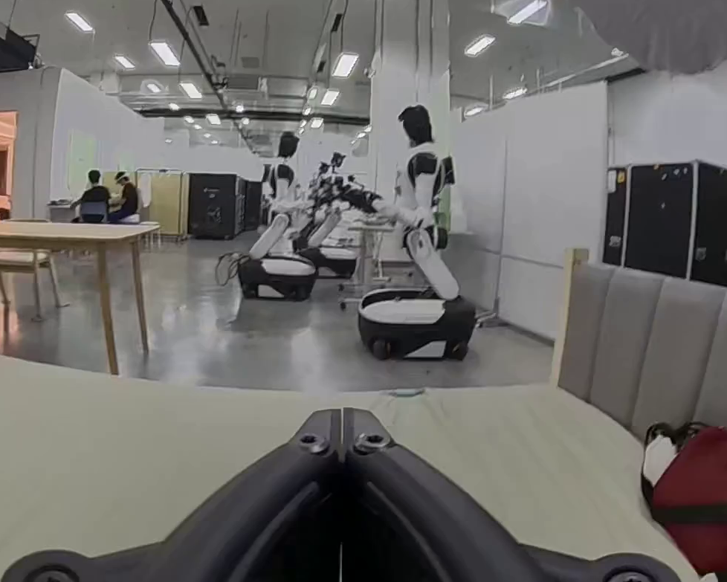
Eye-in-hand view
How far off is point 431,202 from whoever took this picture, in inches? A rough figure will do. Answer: It's 92 in away.
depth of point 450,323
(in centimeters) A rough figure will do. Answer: It's about 245 cm away.
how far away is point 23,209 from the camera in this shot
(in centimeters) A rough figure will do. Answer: 526 cm from the camera.
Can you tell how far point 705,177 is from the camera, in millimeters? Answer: It's roughly 2896 mm from the lens.
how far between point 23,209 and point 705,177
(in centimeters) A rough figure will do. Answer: approx 893 cm
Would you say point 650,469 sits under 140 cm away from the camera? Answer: Yes
